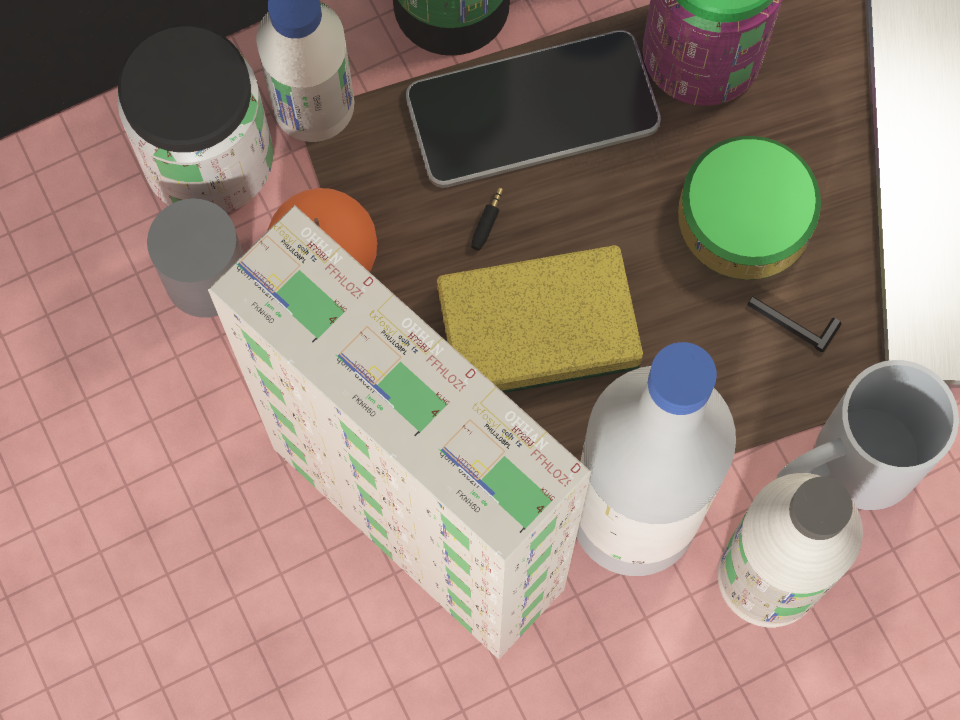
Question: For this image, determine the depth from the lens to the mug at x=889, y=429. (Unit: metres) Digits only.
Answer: 1.20

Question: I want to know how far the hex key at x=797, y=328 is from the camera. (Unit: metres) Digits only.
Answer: 1.22

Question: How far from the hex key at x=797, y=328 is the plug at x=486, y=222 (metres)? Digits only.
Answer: 0.20

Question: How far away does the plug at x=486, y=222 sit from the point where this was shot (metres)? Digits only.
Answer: 1.23

